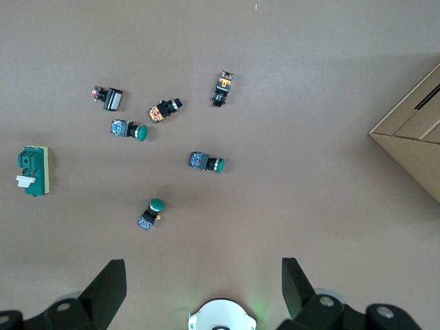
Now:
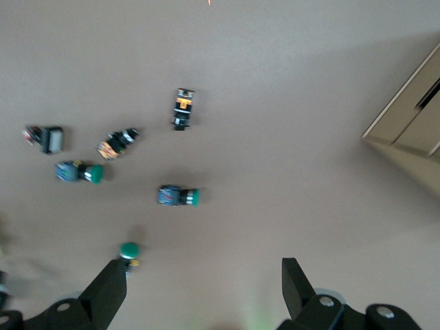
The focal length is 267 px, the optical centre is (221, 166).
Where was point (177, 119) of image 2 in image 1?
[217, 95]
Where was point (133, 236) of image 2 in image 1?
[161, 193]
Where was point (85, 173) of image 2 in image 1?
[135, 131]
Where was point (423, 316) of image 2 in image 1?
[410, 313]
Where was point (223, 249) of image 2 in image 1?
[237, 217]
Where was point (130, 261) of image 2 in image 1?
[156, 215]
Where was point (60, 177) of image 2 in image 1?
[114, 132]
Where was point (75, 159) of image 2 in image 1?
[127, 120]
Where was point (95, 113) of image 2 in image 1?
[151, 83]
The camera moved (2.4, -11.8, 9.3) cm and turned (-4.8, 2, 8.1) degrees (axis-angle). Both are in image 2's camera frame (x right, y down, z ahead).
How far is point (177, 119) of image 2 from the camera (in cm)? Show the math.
In image 1: (217, 95)
Lens distortion: small
Without the rotation = (217, 95) rotated by (4.8, -2, -8.1) degrees = (196, 72)
Parallax in y = 72 - 119 = -47 px
Pixels from centre = 72 - 166 = -94 px
Depth = (focal length * move down - pixels from centre * move ahead) / parallax = (267 * (-11.8) - (-94) * 9.3) / (-47) = (-3150.6 - (-874.2)) / (-47) = -2276.4 / (-47) = 48.4 cm
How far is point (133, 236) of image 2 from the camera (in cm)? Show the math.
In image 1: (161, 193)
Lens distortion: small
Without the rotation = (161, 193) rotated by (4.8, -2, -8.1) degrees = (154, 180)
Parallax in y = 180 - 236 = -56 px
Pixels from centre = 180 - 166 = 14 px
Depth = (focal length * move down - pixels from centre * move ahead) / parallax = (267 * (-11.8) - 14 * 9.3) / (-56) = (-3150.6 - 130.2) / (-56) = -3280.8 / (-56) = 58.6 cm
